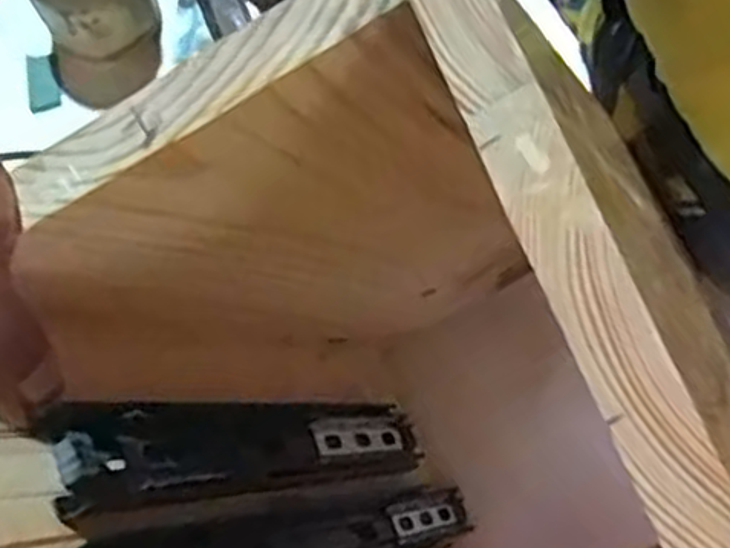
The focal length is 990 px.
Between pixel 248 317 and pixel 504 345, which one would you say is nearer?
pixel 248 317

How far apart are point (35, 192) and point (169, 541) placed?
123mm

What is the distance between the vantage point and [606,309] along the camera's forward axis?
8.29 inches

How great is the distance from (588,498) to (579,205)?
369 millimetres

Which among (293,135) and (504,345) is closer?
(293,135)

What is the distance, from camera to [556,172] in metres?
0.218

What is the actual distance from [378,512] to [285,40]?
0.886 feet

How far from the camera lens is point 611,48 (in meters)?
0.446

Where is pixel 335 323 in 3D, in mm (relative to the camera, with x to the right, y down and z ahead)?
(-14, 24, 490)

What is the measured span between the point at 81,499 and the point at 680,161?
0.883 ft

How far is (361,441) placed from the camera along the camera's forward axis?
0.481 metres

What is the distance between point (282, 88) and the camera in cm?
25.7

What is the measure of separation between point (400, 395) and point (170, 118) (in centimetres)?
33.4

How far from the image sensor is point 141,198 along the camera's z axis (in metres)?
0.290

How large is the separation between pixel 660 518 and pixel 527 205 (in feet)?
0.239

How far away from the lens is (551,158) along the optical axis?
21.8 cm

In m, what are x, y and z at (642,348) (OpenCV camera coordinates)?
(0.059, 0.016, 0.206)

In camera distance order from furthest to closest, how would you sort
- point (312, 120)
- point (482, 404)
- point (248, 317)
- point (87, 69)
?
point (87, 69)
point (482, 404)
point (248, 317)
point (312, 120)

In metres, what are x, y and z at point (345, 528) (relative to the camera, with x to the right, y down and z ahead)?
(-0.008, 0.111, 0.436)

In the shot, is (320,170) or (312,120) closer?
(312,120)

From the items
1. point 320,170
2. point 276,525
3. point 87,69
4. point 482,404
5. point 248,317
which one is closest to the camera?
point 320,170

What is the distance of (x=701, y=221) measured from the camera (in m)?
0.426

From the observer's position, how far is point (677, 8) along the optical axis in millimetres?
349
